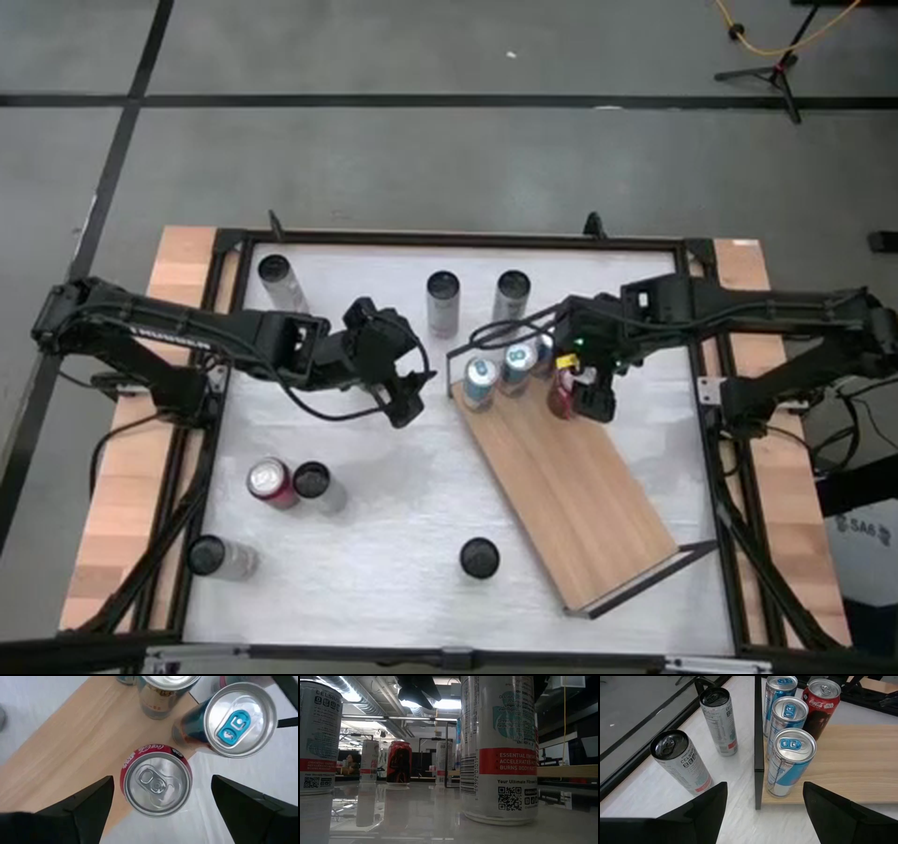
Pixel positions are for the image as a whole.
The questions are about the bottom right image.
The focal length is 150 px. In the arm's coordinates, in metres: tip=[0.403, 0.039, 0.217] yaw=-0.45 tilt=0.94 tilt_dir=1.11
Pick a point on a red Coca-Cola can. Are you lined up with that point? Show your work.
Red Coca-Cola can: pixel (820, 705)
Going straight down, the gripper lands at: (754, 834)
Offset right in the image ≈ 0.106 m
Offset up in the image ≈ 0.169 m
Image right, in the arm's axes = (cos(yaw), sin(yaw)) = (cos(-0.45), sin(-0.45)) = (0.900, -0.435)
Image up, in the arm's axes = (-sin(yaw), cos(yaw)) = (0.435, 0.900)
Move = offset right × image right + offset up × image up = 0.106 × (0.900, -0.435) + 0.169 × (0.435, 0.900) = (0.169, 0.106) m
Target = tip + move = (0.403, 0.039) + (0.169, 0.106) = (0.572, 0.145) m
Length of the move = √(0.169² + 0.106²) = 0.199 m
Lined up (within 0.02 m)? 0.199 ≥ 0.02, so no
